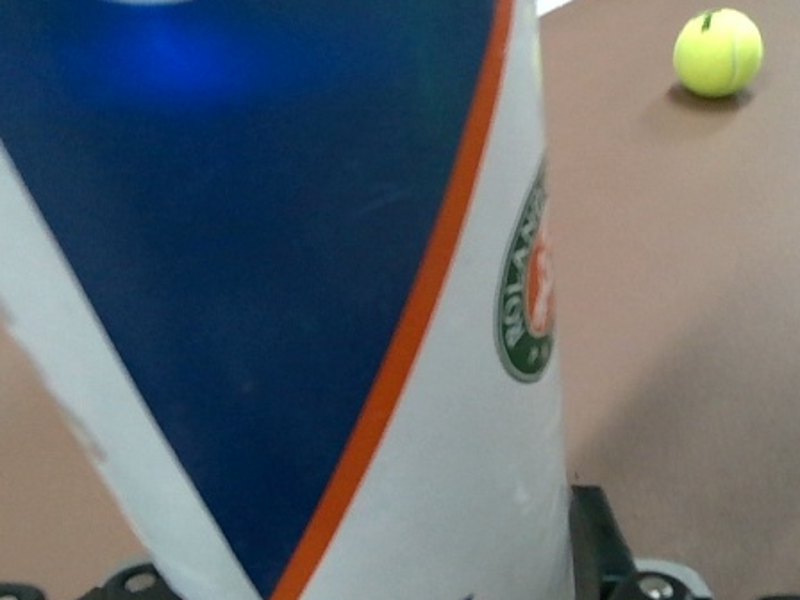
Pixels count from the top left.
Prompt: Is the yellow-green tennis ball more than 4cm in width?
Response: yes

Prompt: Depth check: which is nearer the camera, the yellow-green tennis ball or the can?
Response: the can

